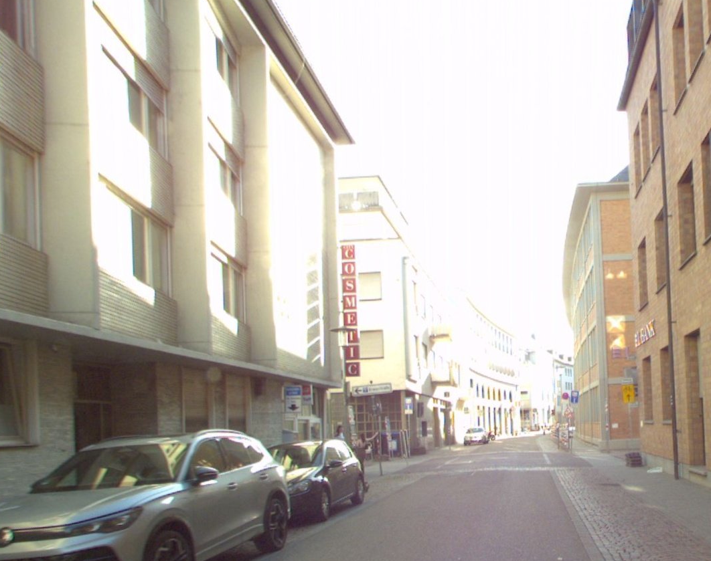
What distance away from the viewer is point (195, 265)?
1431 centimetres

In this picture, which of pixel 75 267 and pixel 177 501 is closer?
pixel 177 501

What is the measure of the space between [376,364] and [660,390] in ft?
63.4

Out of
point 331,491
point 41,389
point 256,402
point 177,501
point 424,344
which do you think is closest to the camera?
point 177,501

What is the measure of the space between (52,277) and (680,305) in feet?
42.4

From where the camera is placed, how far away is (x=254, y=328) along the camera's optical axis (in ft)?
58.5

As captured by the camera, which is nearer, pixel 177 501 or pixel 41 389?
pixel 177 501

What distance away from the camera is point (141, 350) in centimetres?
1213

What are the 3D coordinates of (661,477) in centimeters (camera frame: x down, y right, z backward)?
(495, 797, -1520)

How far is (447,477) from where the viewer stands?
60.9 ft

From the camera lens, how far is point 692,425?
46.5 ft

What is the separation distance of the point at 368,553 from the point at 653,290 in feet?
47.6

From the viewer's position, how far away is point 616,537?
7.67 metres

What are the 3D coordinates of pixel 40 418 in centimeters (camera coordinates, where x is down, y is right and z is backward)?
(208, -447, -1055)

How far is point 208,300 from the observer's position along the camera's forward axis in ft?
47.3

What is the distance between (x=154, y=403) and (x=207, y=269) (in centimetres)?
288

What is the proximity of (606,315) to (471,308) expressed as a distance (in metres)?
42.4

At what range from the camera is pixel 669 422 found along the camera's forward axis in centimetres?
1608

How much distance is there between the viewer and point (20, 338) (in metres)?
10.5

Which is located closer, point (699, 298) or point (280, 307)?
point (699, 298)

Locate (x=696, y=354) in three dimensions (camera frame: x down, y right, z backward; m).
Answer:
(1.62, 8.28, -14.51)

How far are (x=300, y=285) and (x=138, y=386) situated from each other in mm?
8338

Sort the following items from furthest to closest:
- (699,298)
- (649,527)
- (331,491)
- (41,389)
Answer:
1. (699,298)
2. (331,491)
3. (41,389)
4. (649,527)
